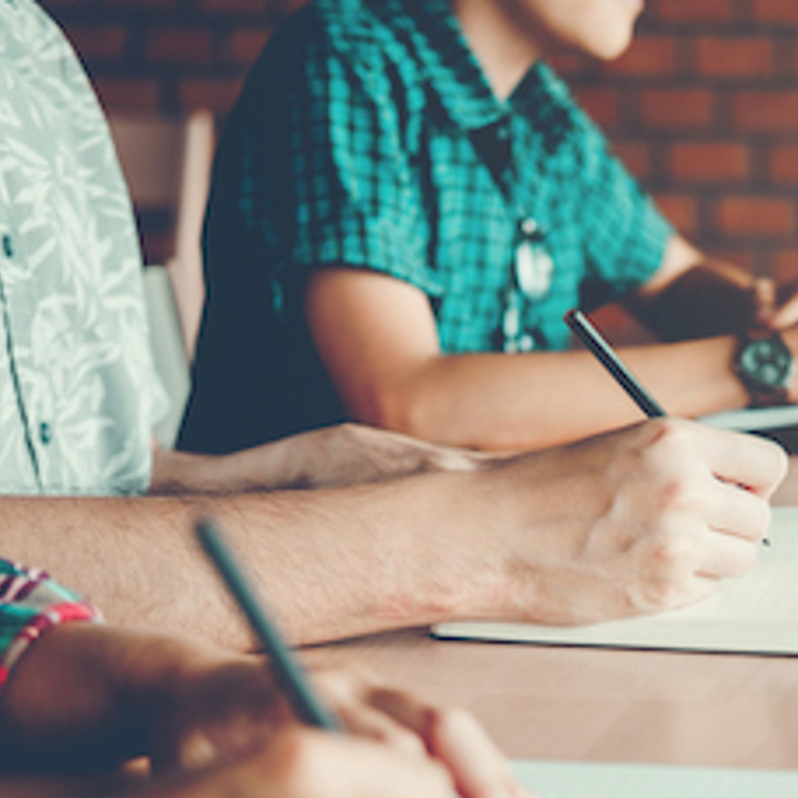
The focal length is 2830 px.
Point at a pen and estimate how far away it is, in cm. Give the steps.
Position in the image: (264, 631)
Opposite edges: (197, 519), (330, 729)
Apparent size = √((330 - 197)² + (729 - 519)²) = 249 px
Actual size ≈ 8.0 cm
Distance from the camera = focal length × actual size / apparent size = 2830 × 8.0 / 249 = 90.9 cm
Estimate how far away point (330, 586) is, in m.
1.235
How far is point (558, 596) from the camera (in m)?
1.245
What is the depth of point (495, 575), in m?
1.242
